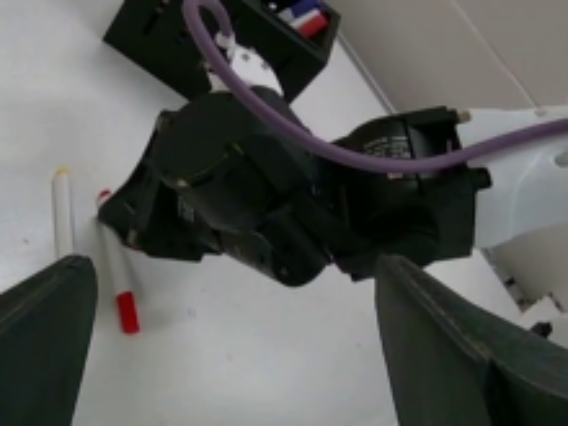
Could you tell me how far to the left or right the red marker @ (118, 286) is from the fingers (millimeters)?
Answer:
98 millimetres to the left.
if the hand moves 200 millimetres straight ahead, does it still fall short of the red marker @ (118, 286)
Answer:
no
